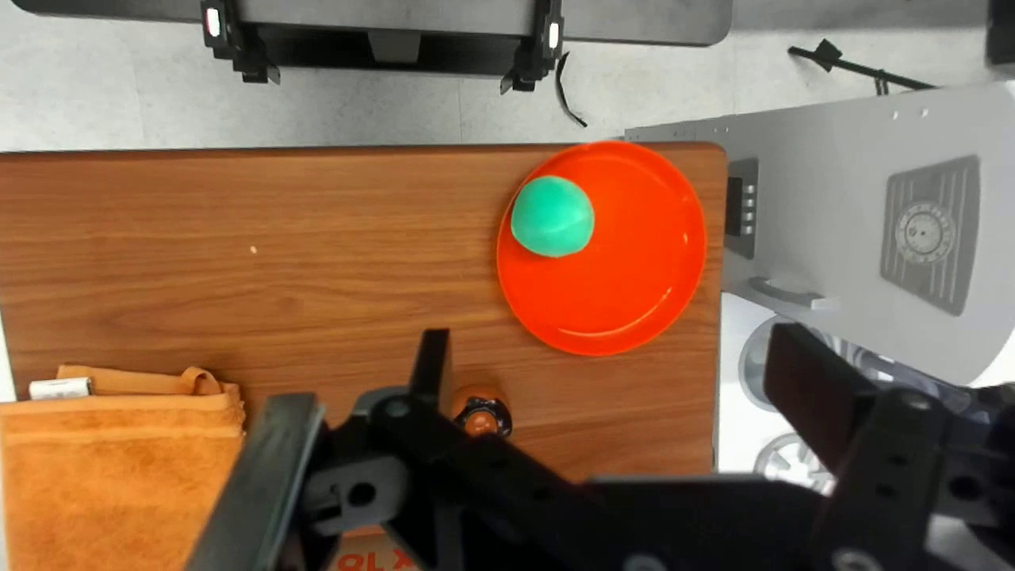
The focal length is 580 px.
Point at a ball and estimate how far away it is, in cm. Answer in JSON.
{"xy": [552, 216], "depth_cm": 44.4}
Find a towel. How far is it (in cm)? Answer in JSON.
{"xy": [120, 476], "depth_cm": 46.3}
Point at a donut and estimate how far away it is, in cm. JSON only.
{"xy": [483, 411], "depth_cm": 51.0}
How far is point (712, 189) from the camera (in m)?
0.523
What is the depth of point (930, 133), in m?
0.504
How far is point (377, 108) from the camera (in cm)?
115.5
